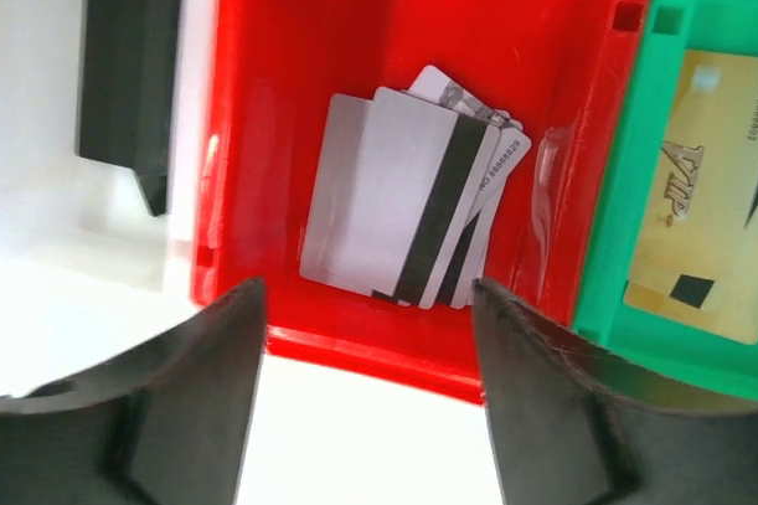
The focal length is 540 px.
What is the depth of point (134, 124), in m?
0.26
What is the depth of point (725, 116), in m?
0.20
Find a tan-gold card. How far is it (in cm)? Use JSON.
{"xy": [732, 86], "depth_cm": 20.2}
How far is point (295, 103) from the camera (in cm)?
21.2
